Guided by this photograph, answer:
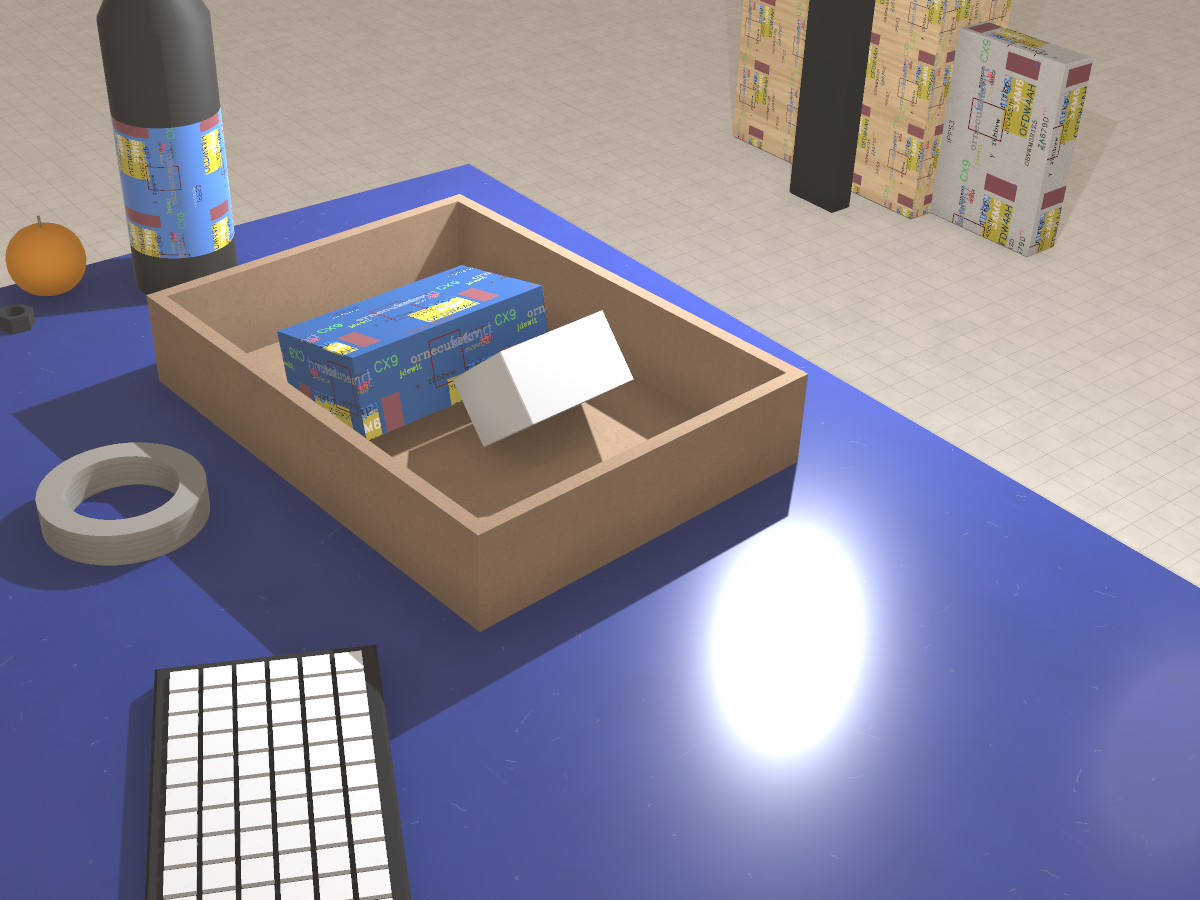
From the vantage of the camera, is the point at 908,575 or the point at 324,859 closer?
the point at 324,859

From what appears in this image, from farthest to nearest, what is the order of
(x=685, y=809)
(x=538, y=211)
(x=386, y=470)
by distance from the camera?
(x=538, y=211), (x=386, y=470), (x=685, y=809)

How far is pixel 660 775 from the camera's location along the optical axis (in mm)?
866

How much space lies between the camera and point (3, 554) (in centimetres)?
101.7

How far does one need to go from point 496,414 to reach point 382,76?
308.2 cm

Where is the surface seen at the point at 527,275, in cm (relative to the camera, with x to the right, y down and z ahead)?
(-6.1, -14.6, 129.0)

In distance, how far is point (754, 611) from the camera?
991 mm

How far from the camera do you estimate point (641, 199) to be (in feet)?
11.150

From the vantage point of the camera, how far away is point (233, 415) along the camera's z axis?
1.127m

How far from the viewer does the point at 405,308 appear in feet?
3.812

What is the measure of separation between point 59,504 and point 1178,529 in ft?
6.153

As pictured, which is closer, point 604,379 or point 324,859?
point 324,859

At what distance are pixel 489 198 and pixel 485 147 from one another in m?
2.162

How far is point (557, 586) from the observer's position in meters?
1.001

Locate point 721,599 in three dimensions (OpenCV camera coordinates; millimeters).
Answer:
(79, 97, 1000)

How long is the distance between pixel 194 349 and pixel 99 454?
0.110 metres

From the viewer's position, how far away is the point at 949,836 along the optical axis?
83.5cm
